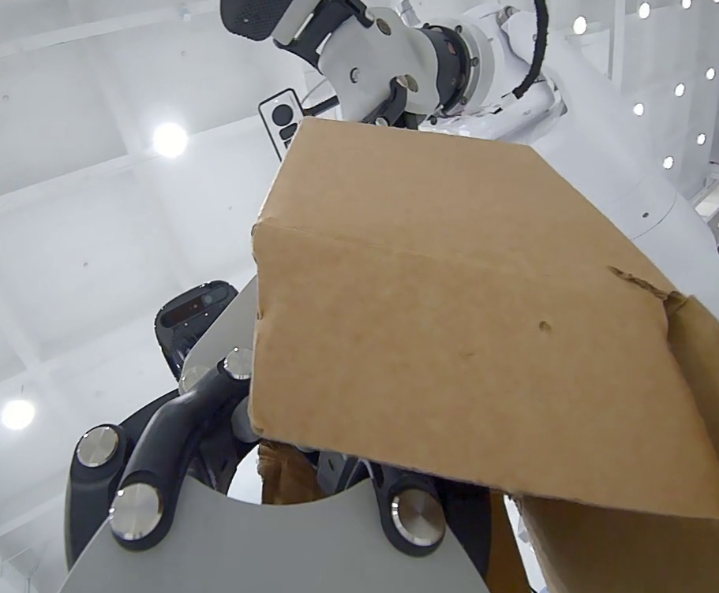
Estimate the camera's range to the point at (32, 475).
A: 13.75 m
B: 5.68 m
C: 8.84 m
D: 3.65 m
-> D: 3.65 m
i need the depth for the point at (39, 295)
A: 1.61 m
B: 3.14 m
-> B: 3.14 m
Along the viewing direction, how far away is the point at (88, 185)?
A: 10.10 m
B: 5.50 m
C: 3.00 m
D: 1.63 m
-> C: 3.00 m
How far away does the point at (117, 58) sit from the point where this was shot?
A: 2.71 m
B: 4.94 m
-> A: 2.71 m
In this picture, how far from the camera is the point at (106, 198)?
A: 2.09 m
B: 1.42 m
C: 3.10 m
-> C: 3.10 m
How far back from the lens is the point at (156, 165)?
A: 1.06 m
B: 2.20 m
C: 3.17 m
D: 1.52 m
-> C: 3.17 m
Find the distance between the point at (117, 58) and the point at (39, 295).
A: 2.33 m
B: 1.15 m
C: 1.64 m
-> A: 2.33 m
